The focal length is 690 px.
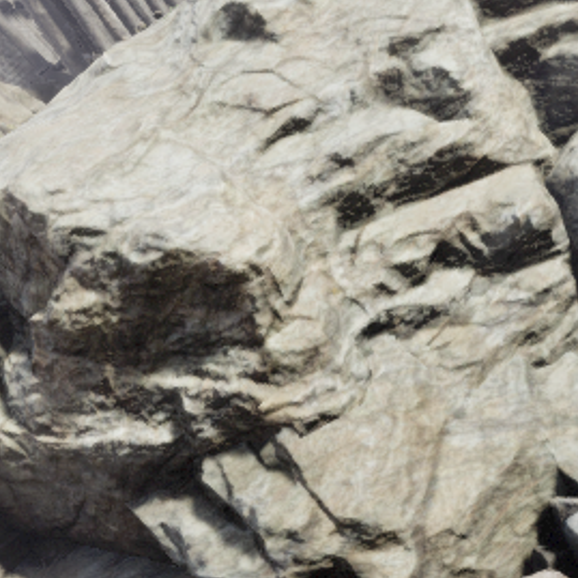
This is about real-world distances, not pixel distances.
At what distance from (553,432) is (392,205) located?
9.11ft

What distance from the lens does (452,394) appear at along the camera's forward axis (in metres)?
6.54

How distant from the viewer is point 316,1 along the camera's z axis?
825 cm

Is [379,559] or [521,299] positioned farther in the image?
[521,299]

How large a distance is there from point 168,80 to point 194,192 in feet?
7.16

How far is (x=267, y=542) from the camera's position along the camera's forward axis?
5807 mm

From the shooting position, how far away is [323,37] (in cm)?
790

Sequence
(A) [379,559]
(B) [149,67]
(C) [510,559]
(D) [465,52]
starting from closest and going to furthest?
(A) [379,559]
(C) [510,559]
(D) [465,52]
(B) [149,67]

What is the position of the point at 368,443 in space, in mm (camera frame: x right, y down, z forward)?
(722, 1398, 5968)

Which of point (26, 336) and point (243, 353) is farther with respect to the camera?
point (26, 336)

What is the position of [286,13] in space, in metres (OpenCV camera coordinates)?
(0.03, -2.83, 8.10)

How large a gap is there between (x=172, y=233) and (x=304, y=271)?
134cm

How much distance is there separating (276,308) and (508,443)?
2.52m

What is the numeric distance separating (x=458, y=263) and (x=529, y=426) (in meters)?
1.82

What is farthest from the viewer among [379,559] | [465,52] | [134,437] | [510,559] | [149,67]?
[149,67]

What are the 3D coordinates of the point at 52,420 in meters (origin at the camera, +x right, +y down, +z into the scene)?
(-2.38, 1.38, 7.12)

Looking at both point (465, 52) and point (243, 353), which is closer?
point (243, 353)

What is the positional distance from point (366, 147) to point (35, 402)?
418cm

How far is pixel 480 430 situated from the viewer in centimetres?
630

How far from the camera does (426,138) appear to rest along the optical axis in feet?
23.3

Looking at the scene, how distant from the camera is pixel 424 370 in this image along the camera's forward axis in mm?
6653

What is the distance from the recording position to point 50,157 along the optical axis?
23.0 ft

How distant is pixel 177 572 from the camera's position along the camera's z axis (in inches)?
309
